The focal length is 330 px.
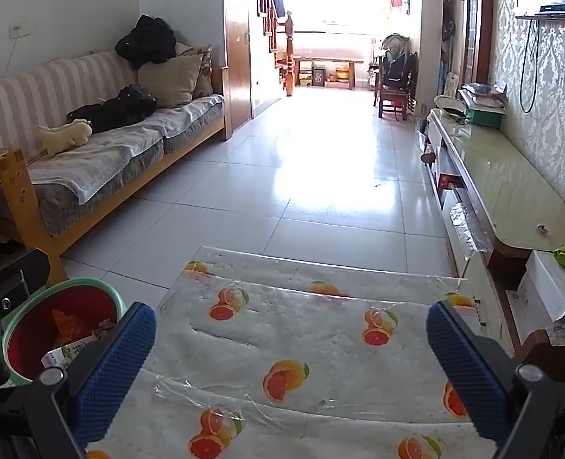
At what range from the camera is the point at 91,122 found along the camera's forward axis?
162.0 centimetres

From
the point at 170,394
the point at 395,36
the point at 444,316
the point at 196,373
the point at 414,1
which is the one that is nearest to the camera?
the point at 444,316

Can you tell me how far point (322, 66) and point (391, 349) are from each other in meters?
5.044

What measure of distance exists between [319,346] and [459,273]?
0.859 metres

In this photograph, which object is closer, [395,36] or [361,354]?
[361,354]

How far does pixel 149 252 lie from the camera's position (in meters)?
1.384

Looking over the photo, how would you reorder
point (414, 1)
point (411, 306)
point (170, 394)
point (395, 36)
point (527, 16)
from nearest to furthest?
point (170, 394)
point (411, 306)
point (527, 16)
point (414, 1)
point (395, 36)

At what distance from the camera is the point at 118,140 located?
58.48 inches

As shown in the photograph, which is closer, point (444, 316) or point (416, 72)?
point (444, 316)

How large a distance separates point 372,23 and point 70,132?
12.591ft

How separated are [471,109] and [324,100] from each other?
2.503 m

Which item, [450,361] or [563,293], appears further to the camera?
[563,293]

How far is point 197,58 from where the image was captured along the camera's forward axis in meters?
2.107

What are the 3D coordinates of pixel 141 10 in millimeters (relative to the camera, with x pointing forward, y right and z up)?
(2246, -1247, 1874)

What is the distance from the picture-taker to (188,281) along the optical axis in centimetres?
58.8

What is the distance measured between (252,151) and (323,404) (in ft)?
7.140

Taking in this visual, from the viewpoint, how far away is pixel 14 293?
10.2 centimetres

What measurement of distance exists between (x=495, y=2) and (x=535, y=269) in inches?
73.66

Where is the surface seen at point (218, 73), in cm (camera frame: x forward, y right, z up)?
(231.6, -49.6, 118.0)

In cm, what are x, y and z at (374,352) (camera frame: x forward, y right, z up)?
(45.3, 13.2, -18.1)

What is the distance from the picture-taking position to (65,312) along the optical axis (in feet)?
1.735

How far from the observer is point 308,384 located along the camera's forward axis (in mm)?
415

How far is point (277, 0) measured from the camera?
11.007ft
